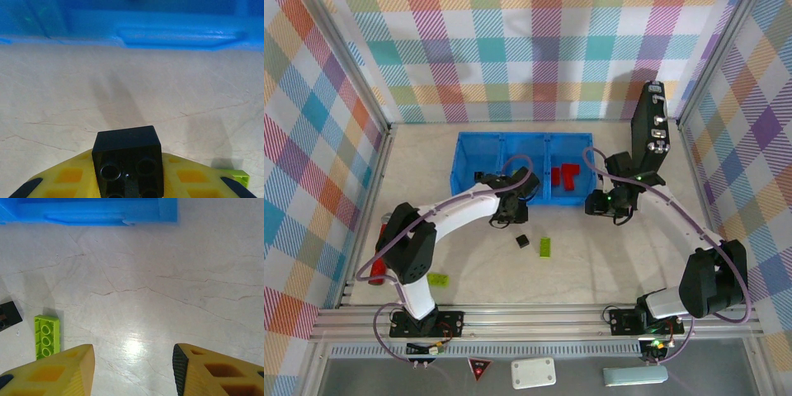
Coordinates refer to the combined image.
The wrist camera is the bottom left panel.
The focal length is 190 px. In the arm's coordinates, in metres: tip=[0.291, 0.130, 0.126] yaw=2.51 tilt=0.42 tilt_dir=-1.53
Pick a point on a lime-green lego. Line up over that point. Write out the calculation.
Lime-green lego: pixel (46, 335)
Spot straight below the gripper: (162, 301)
Error right in the image ≈ -0.149 m
Error up in the image ≈ -0.053 m
Image right, in the arm's axes = (cos(yaw), sin(yaw)) = (cos(2.51), sin(2.51)) = (-0.807, 0.590)
Image up, in the arm's axes = (-sin(yaw), cos(yaw)) = (-0.590, -0.807)
Move = error right * image right + error up * image up = -0.149 * (-0.807, 0.590) + (-0.053) * (-0.590, -0.807) = (0.152, -0.045) m
New position = tip + move = (0.291, 0.130) + (0.152, -0.045) = (0.443, 0.085) m
Distance to move = sqrt(0.152^2 + (-0.045)^2) = 0.159 m
Lined up already (within 0.02 m)? 0.159 >= 0.02, so no
